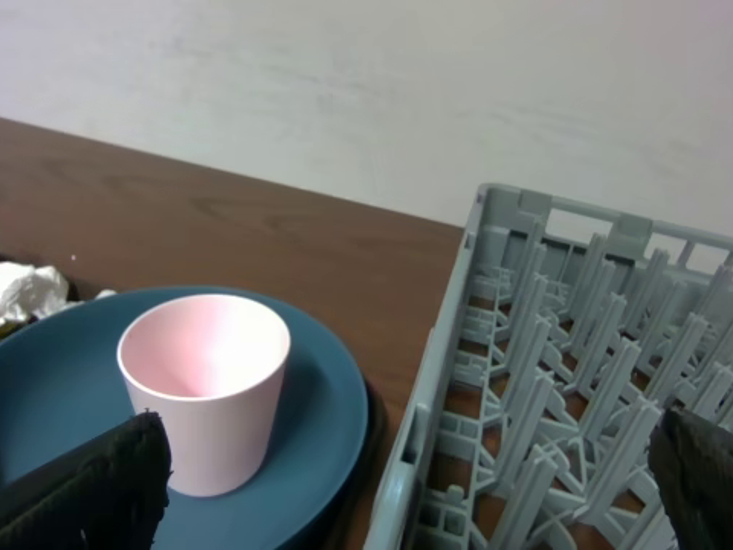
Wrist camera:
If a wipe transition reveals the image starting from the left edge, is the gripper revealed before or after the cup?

after

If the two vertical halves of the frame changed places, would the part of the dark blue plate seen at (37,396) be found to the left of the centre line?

no

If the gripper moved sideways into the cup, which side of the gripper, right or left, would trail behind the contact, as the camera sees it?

right

